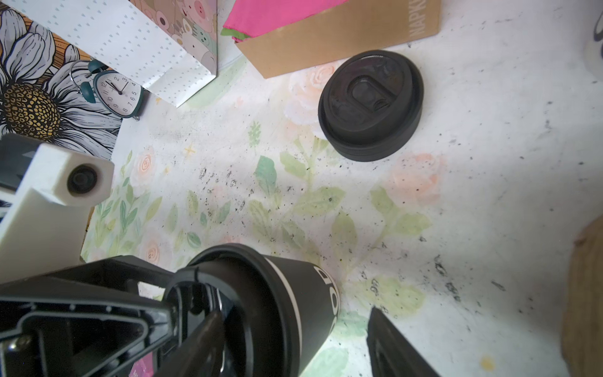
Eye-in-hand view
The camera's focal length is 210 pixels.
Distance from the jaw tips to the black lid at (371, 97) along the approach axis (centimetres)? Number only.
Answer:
13.1
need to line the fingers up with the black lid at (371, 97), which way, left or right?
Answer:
right
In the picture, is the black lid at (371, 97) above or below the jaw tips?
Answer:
above
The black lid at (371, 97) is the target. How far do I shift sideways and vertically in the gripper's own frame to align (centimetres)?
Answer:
right by 6.2, then up by 7.8
